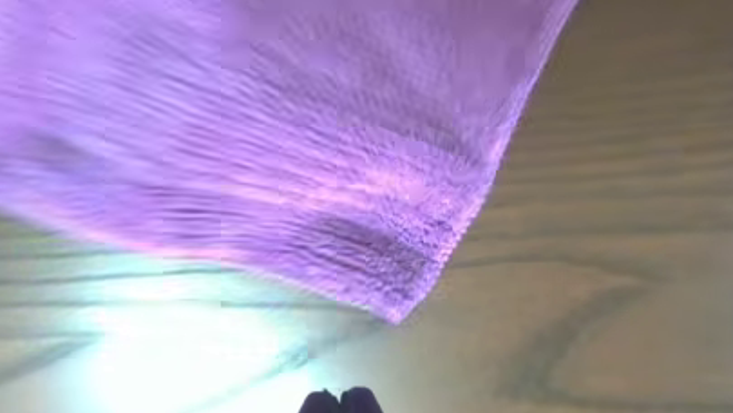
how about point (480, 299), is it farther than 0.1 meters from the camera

yes

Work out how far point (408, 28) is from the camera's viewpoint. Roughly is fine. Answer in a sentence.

It's 0.19 meters away.

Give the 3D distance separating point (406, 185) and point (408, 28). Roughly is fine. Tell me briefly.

Close to 0.05 meters.

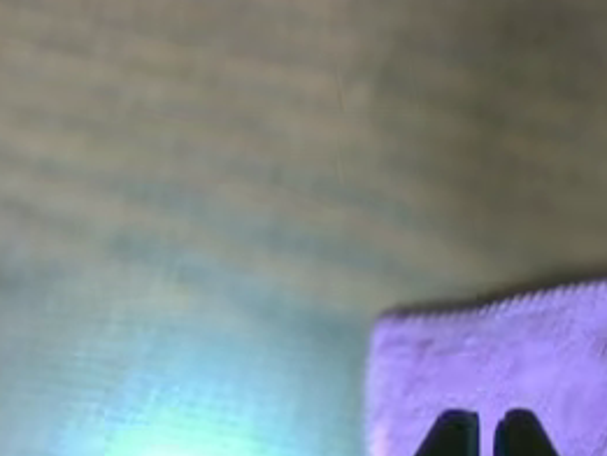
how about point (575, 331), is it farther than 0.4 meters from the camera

no

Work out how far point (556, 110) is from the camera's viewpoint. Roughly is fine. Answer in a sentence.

It's 0.20 meters away.

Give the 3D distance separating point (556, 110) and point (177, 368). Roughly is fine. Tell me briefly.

Close to 0.12 meters.

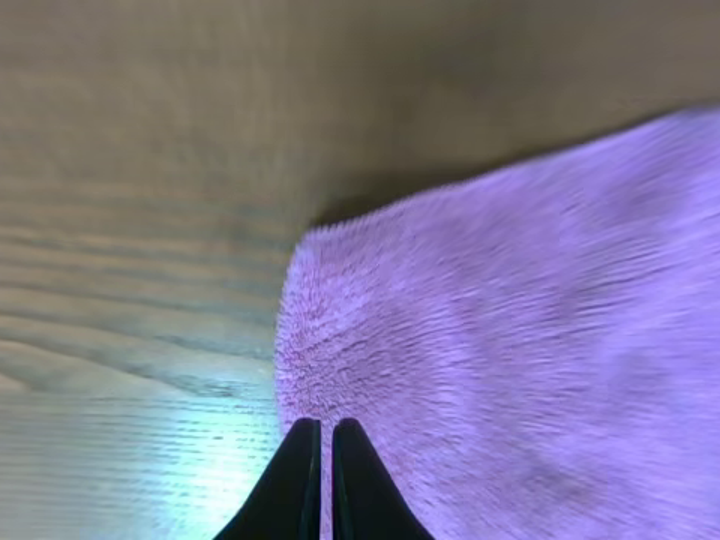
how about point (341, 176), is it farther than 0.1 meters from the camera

yes

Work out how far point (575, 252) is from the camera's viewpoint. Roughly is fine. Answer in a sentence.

It's 0.21 meters away.

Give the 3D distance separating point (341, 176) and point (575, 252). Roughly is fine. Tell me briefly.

Close to 0.10 meters.

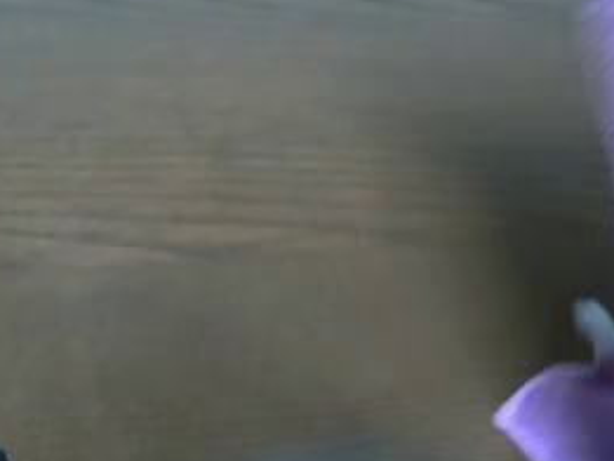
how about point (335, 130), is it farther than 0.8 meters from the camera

no

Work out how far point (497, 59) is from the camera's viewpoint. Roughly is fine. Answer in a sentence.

It's 0.47 meters away.

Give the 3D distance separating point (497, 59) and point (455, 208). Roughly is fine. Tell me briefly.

Close to 0.15 meters.

